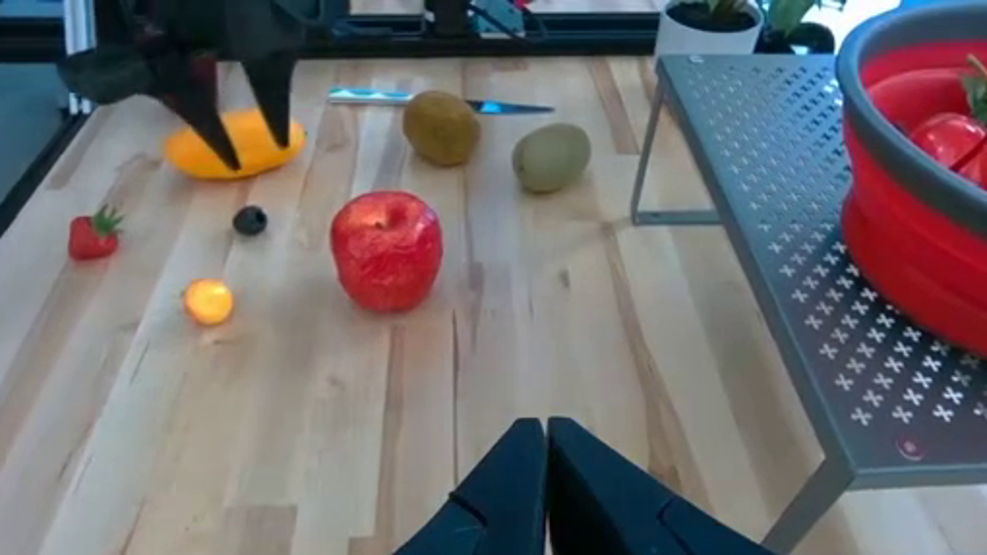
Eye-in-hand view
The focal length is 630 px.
**Question:** Direction check: does moving the fruit seen at [438, 116] to the grey perforated rack seen at [929, 418] mean going left or right in the image?
**Answer:** right

**Question:** Suppose the red apple doesn't move. Would the grey perforated rack seen at [929, 418] have to travel farther from the camera or closer to the camera to reach it?
**Answer:** farther

**Question:** The direction from the red apple to the fruit seen at [438, 116] in the image: down or up?
**Answer:** up

**Question:** To bring the red apple to the strawberry seen at [95, 231], should the robot move it toward the left or the right side of the image?
**Answer:** left

